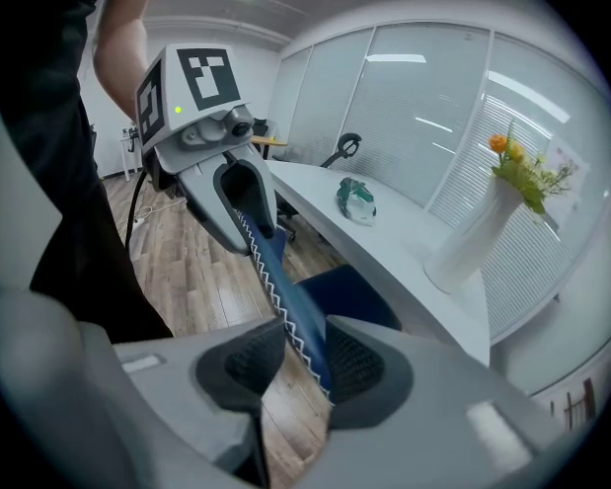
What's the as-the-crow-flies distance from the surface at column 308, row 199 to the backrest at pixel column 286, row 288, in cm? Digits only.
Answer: 32.0
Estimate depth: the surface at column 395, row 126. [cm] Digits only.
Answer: 90.5
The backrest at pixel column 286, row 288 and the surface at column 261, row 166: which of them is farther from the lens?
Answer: surface at column 261, row 166
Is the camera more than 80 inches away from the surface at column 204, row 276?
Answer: No
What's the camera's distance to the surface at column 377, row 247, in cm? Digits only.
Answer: 29.5
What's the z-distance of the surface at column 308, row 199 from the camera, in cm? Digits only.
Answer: 40.1
